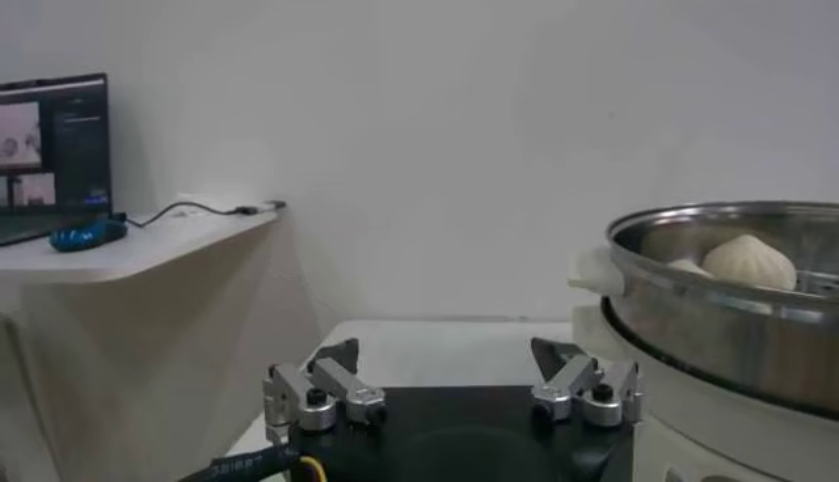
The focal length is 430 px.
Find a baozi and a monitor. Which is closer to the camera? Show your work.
Baozi: at (743, 261), depth ~ 40.0 cm
Monitor: at (54, 110), depth ~ 80.2 cm
Depths: 40.0 < 80.2
Closer to the camera: baozi
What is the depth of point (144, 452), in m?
1.035
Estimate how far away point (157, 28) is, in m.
0.743
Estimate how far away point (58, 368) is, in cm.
102.3
